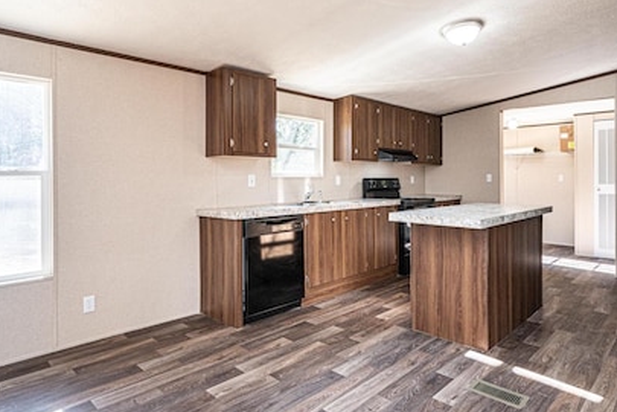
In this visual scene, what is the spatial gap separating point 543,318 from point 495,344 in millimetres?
830

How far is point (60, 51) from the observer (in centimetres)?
312

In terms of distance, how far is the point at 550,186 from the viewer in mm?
6606

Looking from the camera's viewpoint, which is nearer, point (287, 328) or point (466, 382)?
point (466, 382)

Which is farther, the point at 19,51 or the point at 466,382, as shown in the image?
the point at 19,51

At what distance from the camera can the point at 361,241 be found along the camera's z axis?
15.0 ft

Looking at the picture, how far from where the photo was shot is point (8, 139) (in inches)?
120

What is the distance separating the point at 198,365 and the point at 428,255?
183 centimetres

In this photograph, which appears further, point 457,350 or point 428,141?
point 428,141

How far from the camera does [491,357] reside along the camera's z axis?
266cm

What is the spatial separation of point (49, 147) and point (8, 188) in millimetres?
376

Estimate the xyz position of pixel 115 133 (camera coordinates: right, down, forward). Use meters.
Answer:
(-1.54, -0.61, 3.41)

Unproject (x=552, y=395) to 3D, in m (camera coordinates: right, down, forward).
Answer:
(1.39, 1.06, 2.14)

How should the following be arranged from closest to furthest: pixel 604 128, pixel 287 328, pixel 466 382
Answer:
pixel 466 382
pixel 287 328
pixel 604 128

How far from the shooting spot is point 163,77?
11.9ft

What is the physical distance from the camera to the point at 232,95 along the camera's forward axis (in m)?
3.75

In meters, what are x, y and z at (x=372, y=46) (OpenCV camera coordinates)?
(0.57, -1.38, 3.25)

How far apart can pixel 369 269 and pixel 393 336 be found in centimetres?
159

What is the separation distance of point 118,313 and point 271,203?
1755 mm

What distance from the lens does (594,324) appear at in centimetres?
309

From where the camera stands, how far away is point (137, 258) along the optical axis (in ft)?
11.8

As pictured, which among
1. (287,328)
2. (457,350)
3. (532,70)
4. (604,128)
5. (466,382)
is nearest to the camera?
(466,382)

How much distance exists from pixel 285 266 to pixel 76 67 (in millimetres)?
2335
